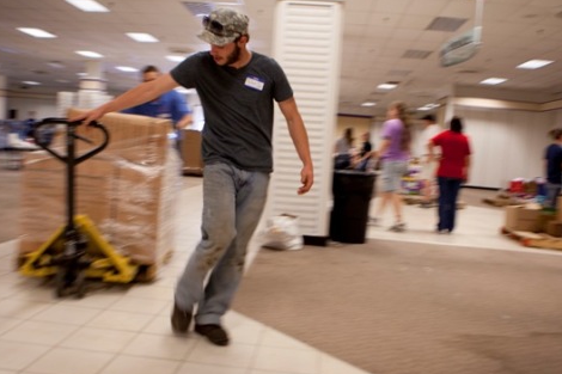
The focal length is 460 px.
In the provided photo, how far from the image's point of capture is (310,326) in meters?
2.67

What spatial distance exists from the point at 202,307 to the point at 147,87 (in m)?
1.16

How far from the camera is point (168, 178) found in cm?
331

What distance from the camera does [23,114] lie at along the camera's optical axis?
29.5 m

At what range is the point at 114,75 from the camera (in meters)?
20.3

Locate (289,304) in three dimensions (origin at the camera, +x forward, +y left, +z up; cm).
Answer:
(305, -6, -79)

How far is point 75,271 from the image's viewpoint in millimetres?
2880

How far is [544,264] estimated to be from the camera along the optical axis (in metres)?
4.84

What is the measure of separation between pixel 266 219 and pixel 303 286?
6.29 ft

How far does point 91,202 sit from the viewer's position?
323 centimetres

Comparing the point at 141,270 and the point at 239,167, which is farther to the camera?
the point at 141,270

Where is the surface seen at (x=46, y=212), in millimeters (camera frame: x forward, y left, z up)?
(3210, 1618, -177)

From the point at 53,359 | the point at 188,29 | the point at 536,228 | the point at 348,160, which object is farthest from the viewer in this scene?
the point at 188,29

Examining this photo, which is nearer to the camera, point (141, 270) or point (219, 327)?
point (219, 327)

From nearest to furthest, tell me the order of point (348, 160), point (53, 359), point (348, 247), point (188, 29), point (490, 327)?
point (53, 359)
point (490, 327)
point (348, 247)
point (348, 160)
point (188, 29)

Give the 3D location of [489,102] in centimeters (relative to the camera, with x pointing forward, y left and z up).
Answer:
(1641, -749, 303)

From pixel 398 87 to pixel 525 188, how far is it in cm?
763

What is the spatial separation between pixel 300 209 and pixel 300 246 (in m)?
0.41

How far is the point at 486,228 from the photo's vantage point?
7.20 m

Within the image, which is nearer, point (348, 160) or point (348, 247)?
point (348, 247)

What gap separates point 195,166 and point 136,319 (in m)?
10.3

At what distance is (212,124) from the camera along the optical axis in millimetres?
2285

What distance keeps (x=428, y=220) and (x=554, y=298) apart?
162 inches
